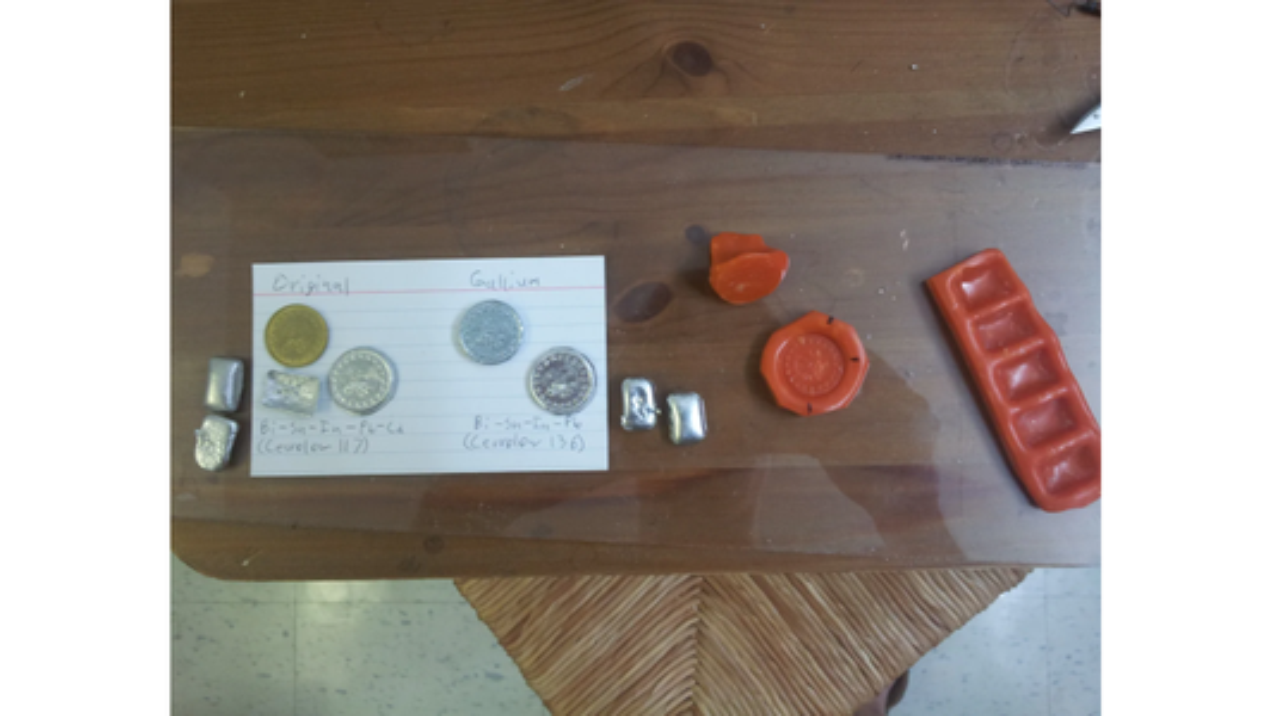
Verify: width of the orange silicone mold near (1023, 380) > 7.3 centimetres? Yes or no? no
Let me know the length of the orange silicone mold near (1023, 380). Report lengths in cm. roughly 9.7 centimetres
